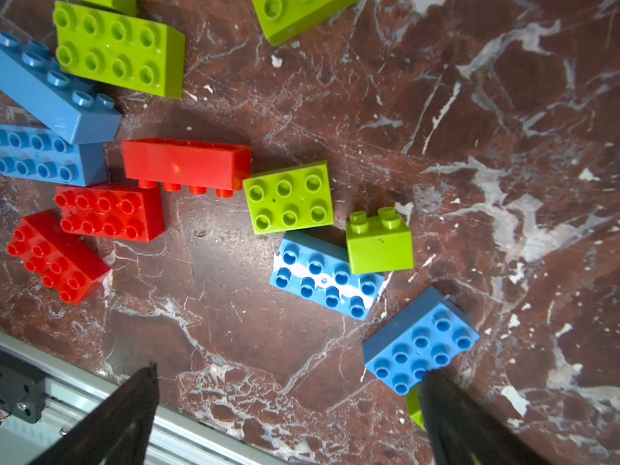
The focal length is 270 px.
To wedge a folded napkin into the gap between the green lego at x=379, y=239 and the blue lego at x=20, y=69, which side of the green lego at x=379, y=239 should it go against, from the camera's view: left or right?
(1) right
(2) left
(2) left

Suppose the green lego at x=379, y=239 is centered in the frame; which way should the camera turn to center the blue lego at x=20, y=69 instead, left or right?
(1) left
(2) right
(1) left

Sweeping upward from the bottom border of the picture, would the green lego at x=379, y=239 be reached after the blue lego at x=20, y=69?
(1) yes
(2) no
(2) no

